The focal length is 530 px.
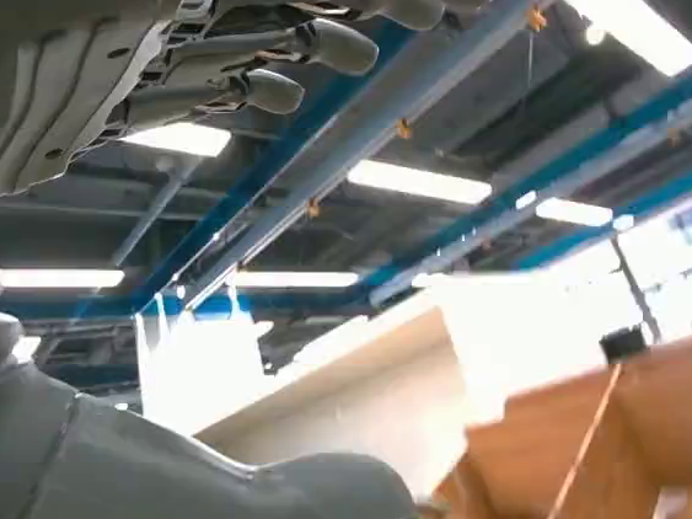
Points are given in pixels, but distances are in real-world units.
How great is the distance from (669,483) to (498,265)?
14.416 feet

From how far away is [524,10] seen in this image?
2120 millimetres

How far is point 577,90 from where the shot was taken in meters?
2.884

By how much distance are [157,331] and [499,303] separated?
4158 mm

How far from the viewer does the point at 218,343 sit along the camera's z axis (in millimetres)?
4234

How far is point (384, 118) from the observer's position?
8.666 feet

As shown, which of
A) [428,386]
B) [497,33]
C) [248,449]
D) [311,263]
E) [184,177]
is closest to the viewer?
[428,386]

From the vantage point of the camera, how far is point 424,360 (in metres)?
0.665

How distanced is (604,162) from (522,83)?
833 mm

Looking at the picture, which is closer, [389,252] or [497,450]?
[497,450]

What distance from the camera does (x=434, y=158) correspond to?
329.0cm

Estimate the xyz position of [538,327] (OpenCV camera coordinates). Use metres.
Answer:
(0.175, 0.062, 0.472)

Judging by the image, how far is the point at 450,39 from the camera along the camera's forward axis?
235.1 centimetres

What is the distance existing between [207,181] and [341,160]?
0.856 m

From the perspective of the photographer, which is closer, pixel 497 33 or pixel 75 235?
pixel 497 33

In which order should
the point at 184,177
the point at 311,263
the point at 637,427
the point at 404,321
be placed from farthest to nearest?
the point at 311,263, the point at 184,177, the point at 404,321, the point at 637,427

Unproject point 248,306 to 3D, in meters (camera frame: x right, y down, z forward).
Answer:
(-0.778, 0.381, 4.335)

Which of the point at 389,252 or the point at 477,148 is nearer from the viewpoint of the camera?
the point at 477,148

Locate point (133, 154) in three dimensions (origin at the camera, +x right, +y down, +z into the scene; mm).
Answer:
(-1129, -561, 2875)

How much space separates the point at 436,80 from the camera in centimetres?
240.4

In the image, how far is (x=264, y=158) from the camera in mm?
3041

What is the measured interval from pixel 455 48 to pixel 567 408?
7.632 ft

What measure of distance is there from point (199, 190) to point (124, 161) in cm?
47.3
